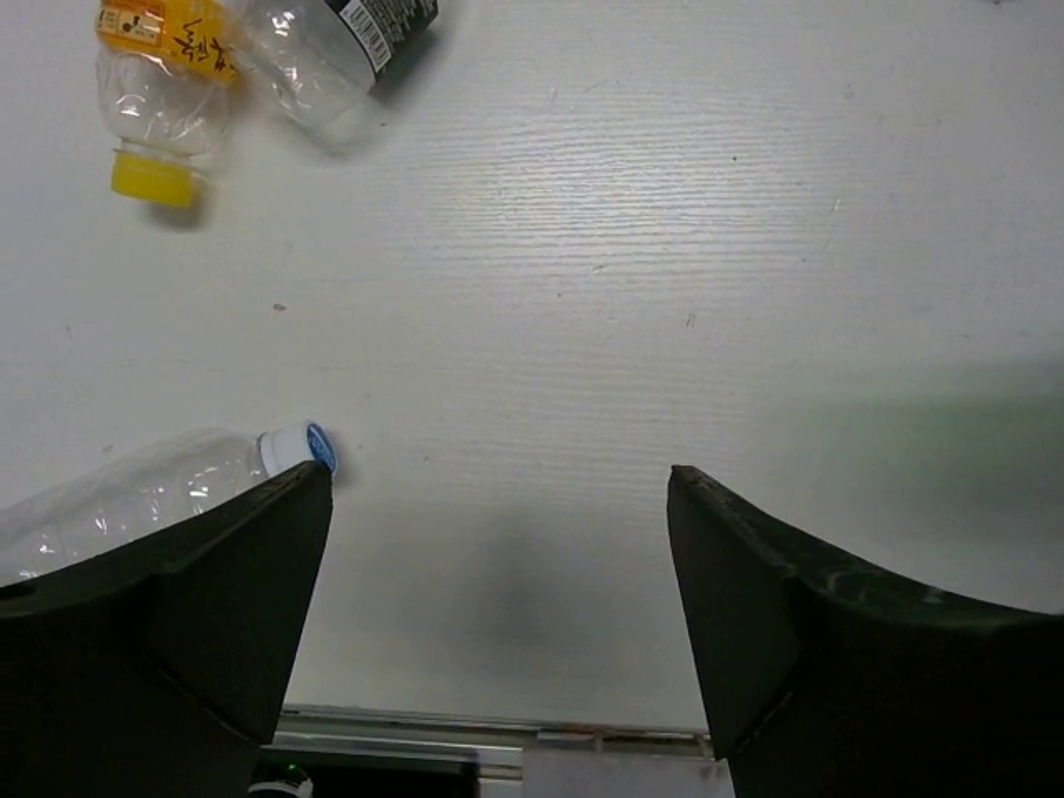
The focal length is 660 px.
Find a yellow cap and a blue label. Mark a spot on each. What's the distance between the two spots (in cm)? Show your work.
Yellow cap: at (145, 178), depth: about 28.7 cm
Blue label: at (320, 436), depth: about 29.8 cm
Gap in the image plane: about 13.7 cm
Depth gap = 29.8 - 28.7 = 1.1 cm
Straight-line distance = sqrt(gap in the image plane^2 + depth gap^2) = sqrt(13.7^2 + 1.1^2) = 13.7 cm
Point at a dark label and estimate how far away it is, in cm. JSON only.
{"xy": [386, 40], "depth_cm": 26.7}
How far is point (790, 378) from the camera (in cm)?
30.4
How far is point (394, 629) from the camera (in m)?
0.33
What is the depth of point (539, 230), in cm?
30.8
